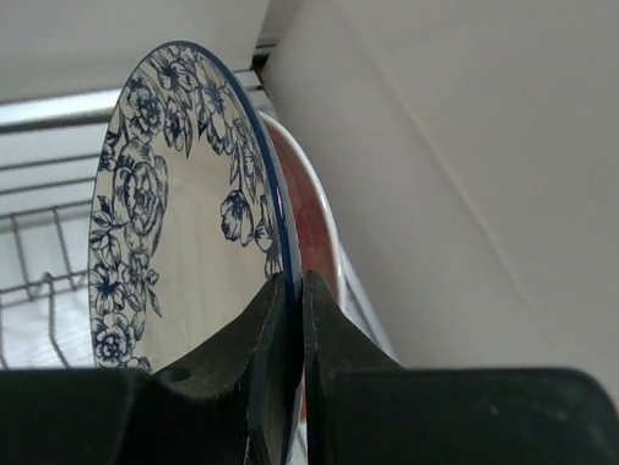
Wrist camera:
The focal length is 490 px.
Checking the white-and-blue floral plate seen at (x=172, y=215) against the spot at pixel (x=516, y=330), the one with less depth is the white-and-blue floral plate seen at (x=172, y=215).
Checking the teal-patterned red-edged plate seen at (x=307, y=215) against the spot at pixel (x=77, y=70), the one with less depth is the teal-patterned red-edged plate seen at (x=307, y=215).
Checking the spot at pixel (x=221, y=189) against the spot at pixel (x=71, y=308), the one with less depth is the spot at pixel (x=221, y=189).
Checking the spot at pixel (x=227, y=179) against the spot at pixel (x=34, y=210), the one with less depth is the spot at pixel (x=227, y=179).
